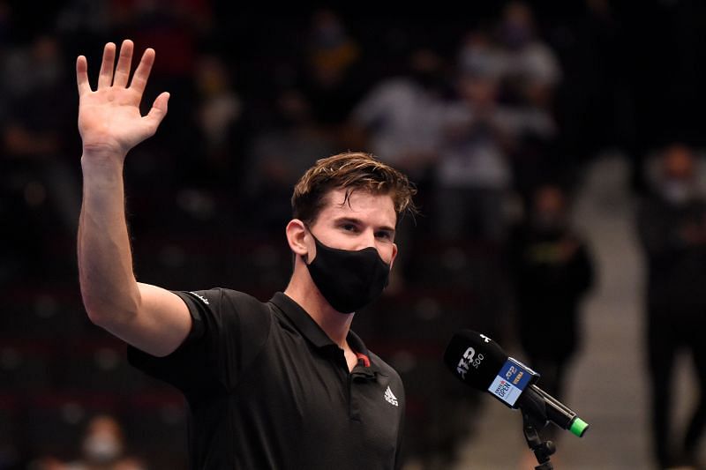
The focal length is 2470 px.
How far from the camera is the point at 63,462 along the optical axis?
628 inches

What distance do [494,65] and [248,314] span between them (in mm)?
15855

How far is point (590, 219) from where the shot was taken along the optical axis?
2277cm

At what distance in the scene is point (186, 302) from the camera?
5.33m

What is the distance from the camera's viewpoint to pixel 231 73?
81.9 feet

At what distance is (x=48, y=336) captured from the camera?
18.2 m

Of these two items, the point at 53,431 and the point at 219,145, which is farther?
the point at 219,145

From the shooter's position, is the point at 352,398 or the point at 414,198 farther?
the point at 414,198

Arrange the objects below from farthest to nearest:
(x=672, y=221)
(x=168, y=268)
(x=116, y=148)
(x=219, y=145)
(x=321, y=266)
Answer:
(x=219, y=145), (x=168, y=268), (x=672, y=221), (x=321, y=266), (x=116, y=148)

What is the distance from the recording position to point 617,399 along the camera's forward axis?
18.0 metres

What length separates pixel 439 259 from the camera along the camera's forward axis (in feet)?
60.2

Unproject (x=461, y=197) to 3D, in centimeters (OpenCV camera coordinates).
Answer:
(84, -29, 1903)

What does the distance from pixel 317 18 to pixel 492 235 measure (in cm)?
544

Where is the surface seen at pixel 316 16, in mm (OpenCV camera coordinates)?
(-364, -2177, 24609)

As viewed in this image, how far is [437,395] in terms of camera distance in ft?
51.9

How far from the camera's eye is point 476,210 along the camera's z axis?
62.7 feet

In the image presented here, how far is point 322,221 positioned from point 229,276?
1272 cm

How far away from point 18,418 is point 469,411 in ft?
10.4

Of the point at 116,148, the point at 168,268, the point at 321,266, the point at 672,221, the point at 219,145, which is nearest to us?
the point at 116,148

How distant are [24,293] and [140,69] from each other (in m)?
13.4

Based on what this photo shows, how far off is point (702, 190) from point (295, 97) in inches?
144

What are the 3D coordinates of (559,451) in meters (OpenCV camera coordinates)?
(1.35, 1.43, 16.27)

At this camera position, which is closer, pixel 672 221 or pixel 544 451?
pixel 544 451
